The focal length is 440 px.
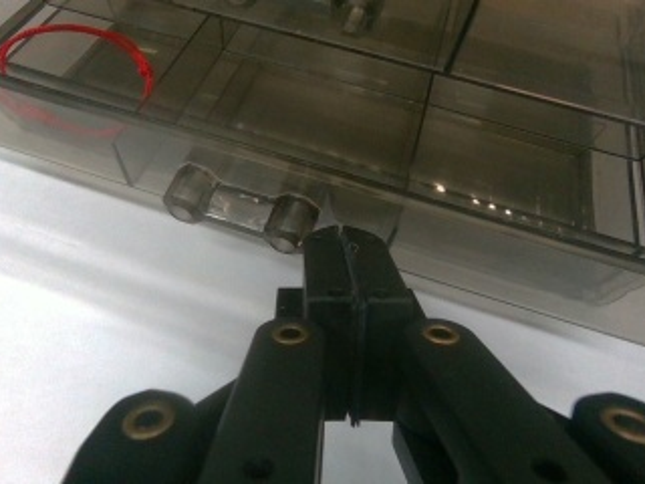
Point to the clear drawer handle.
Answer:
(240, 208)

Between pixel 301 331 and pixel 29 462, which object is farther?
pixel 29 462

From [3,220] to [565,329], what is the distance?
20.4 cm

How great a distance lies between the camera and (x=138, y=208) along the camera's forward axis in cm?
16.1

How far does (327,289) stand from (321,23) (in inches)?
2.39

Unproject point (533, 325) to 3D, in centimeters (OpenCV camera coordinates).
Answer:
(7.2, 2.9, 15.5)

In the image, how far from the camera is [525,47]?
9.5 centimetres

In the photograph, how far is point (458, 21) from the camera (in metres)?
0.094

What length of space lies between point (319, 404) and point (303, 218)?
4.6 cm

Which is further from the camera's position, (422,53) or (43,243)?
(43,243)

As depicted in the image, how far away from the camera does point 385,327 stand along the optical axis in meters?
0.074

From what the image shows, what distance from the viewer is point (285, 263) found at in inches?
6.14

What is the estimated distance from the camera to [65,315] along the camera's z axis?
0.452 feet

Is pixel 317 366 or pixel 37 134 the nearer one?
pixel 317 366

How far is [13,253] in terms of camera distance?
146mm

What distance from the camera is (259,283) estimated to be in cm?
15.1

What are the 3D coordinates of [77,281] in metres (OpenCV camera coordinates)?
(-0.083, 0.013, 0.144)

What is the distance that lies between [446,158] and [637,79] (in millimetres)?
77
